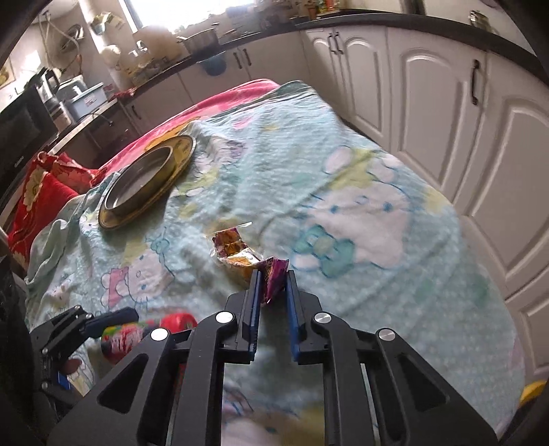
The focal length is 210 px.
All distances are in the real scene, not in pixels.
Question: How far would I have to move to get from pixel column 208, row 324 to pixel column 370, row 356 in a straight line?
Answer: 6.4 cm.

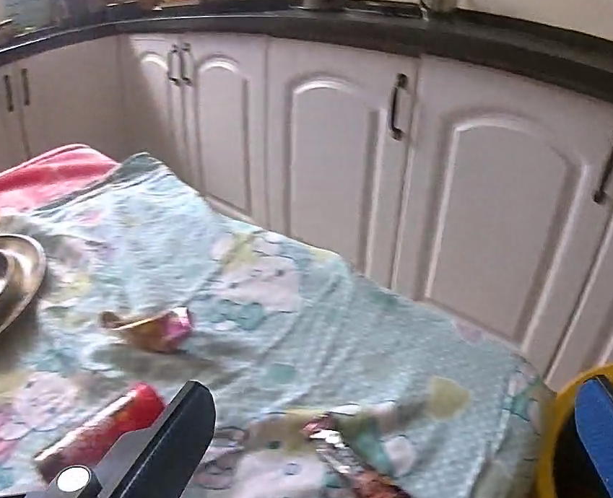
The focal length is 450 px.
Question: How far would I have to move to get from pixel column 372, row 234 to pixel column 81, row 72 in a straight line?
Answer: 121.7 cm.

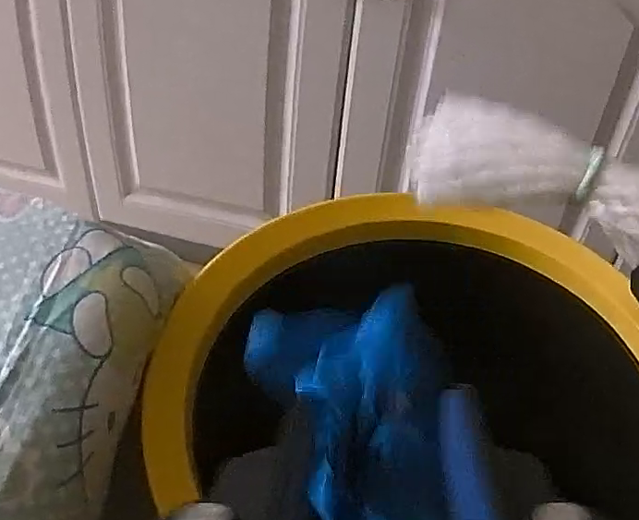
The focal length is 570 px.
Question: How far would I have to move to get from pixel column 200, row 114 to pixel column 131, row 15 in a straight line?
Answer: 16.6 cm.

